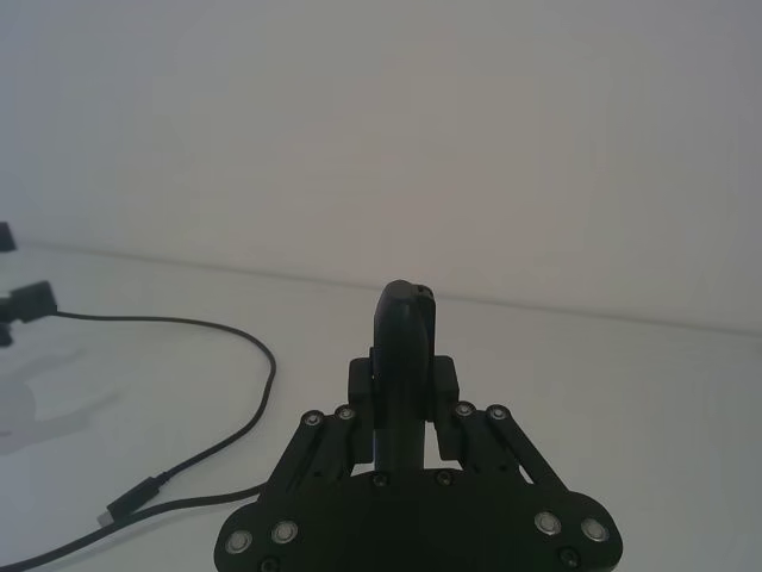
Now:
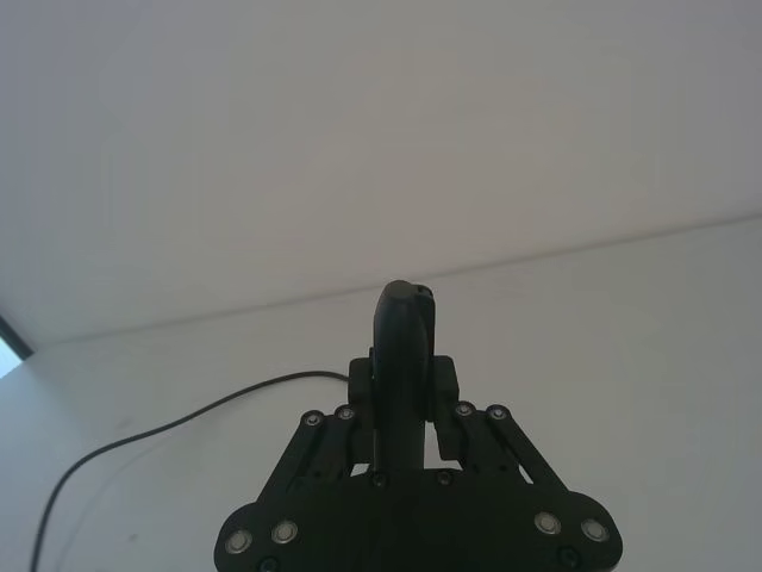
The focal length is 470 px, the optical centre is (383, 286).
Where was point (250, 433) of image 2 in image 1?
[160, 364]
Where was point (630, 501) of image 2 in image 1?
hidden
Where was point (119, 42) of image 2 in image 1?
out of view
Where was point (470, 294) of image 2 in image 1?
hidden
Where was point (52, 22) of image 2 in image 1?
out of view
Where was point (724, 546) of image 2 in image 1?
hidden
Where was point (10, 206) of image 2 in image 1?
out of view
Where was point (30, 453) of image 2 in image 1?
out of view
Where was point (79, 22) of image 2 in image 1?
out of view
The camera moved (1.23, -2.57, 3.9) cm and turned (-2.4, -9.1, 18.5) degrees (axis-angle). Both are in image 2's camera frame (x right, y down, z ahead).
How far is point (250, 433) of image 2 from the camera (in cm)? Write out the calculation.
Match in image 1: (160, 364)
Lens distortion: small
With the camera's turn undone = (160, 364) rotated by (2.4, 9.1, -18.5) degrees = (276, 391)
Disparity in y = 391 - 433 = -42 px
Pixels from centre = 391 - 286 = 105 px
Depth = (focal length × move down - pixels from centre × move ahead) / disparity = (470 × (-2.57) - 105 × 3.9) / (-42) = (-1207.9 - 409.5) / (-42) = -1617.4 / (-42) = 38.5 cm
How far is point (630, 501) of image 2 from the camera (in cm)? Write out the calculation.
Match in image 1: hidden, so can't triangulate
Depth ≈ 26.0 cm
